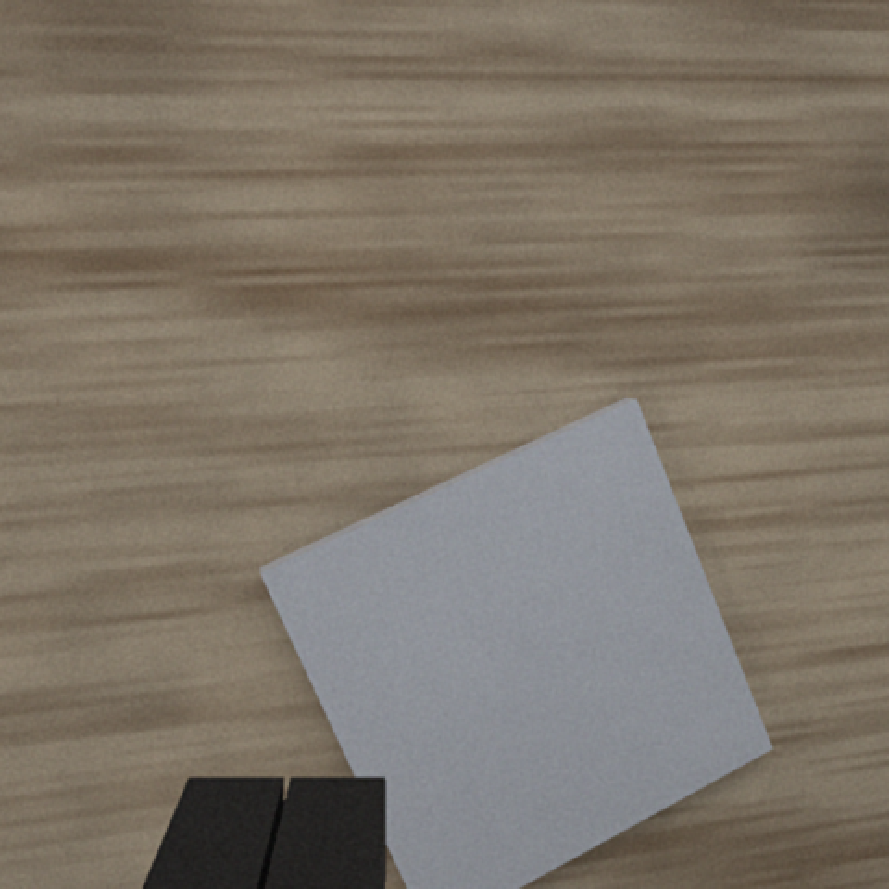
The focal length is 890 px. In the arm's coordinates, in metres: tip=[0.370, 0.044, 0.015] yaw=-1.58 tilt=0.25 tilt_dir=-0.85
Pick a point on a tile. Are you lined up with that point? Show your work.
Tile: at (523, 656)
Where the gripper would land: (271, 636)
Error right in the image ≈ 0.059 m
Error up in the image ≈ -0.005 m
Image right, in the arm's axes = (cos(yaw), sin(yaw)) = (cos(-1.58), sin(-1.58)) = (-0.009, -1.000)
Image up, in the arm's axes = (-sin(yaw), cos(yaw)) = (1.000, -0.009)
Move = error right × image right + error up × image up = 0.059 × (-0.009, -1.000) + (-0.005) × (1.000, -0.009) = (-0.006, -0.059) m
Target = tip + move = (0.370, 0.044) + (-0.006, -0.059) = (0.364, -0.015) m
Length of the move = √((-0.006)² + (-0.059)²) = 0.059 m
Lined up (within 0.02 m)? 0.059 ≥ 0.02, so no
